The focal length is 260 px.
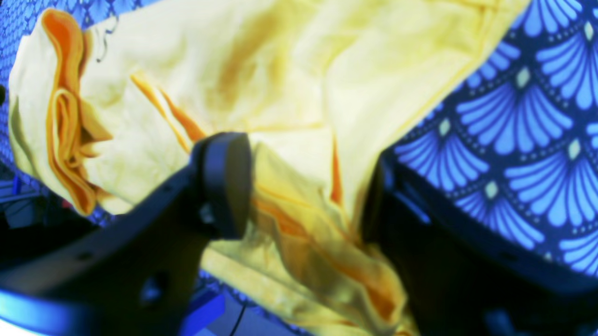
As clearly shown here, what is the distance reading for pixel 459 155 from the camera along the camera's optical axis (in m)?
0.10

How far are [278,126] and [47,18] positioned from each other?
209 millimetres

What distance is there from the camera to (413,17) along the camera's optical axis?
0.09m

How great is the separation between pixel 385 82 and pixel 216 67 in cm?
7.8

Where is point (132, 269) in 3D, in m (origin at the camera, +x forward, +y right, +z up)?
(0.060, -0.039, -0.024)

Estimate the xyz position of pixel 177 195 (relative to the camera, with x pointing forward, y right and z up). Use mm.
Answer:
(76, -36, -8)

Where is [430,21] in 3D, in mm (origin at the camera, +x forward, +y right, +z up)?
(85, 44, 49)

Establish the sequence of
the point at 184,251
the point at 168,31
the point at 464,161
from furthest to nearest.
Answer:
the point at 168,31
the point at 464,161
the point at 184,251

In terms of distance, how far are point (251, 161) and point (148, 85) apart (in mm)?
93

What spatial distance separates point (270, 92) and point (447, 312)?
0.10m

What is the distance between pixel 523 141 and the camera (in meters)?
0.09

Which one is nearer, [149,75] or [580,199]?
[580,199]

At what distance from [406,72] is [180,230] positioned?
0.284 feet

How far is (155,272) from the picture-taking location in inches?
2.64

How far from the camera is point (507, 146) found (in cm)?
9.2

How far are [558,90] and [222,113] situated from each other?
13.4 centimetres

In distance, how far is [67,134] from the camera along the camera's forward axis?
0.20m

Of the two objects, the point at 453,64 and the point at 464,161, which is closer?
the point at 453,64

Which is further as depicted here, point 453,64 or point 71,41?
point 71,41

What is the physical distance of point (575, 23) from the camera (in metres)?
0.08

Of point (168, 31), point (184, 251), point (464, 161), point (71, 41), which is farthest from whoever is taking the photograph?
point (71, 41)

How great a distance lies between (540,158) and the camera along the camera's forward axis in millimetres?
88

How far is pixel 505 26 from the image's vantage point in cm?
8.5
